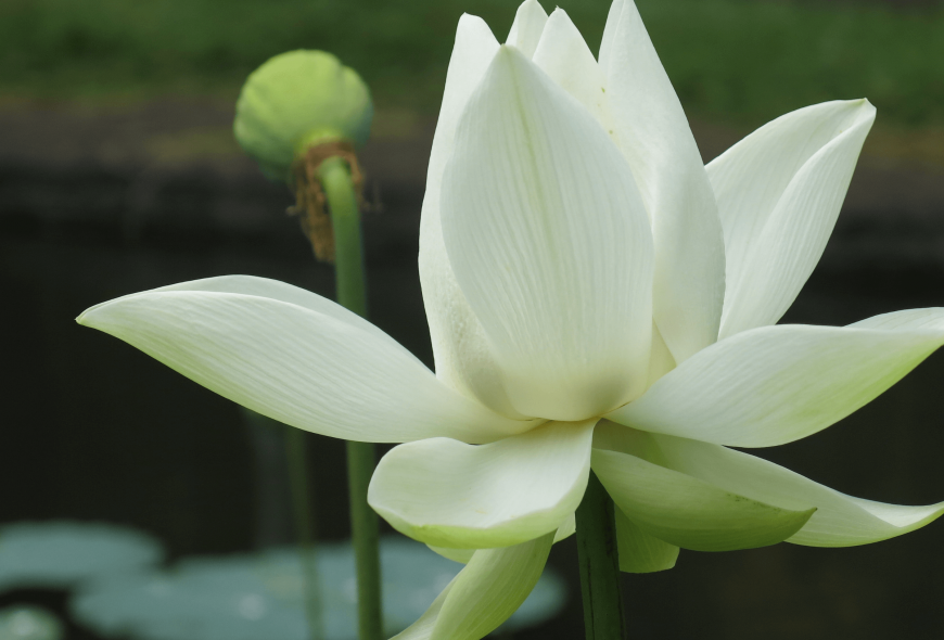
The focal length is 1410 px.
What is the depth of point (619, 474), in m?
0.263
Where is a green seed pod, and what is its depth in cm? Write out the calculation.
Location: (300, 109)
Edge pixels: (236, 136), (362, 82)
Span in the image = √((362 - 236)² + (136 - 82)²) = 137 px
Physical span ≈ 4.3 cm
Depth = focal length · physical span / span in the image = 1410 · 4.3 / 137 = 44.3 cm
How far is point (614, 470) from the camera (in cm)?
26.3
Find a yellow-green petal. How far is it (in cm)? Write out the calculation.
Location: (690, 506)
Edge pixels: (597, 475), (792, 534)
Span in the image = √((792 - 597)² + (534 - 475)²) = 204 px
Physical span ≈ 3.8 cm
Depth = focal length · physical span / span in the image = 1410 · 3.8 / 204 = 26.3 cm
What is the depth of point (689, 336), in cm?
28.0
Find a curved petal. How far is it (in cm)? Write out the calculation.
Location: (296, 362)
Edge pixels: (88, 310), (527, 427)
Span in the image = √((527 - 88)² + (427 - 310)²) = 454 px
Physical span ≈ 8.9 cm
Depth = focal length · physical span / span in the image = 1410 · 8.9 / 454 = 27.6 cm
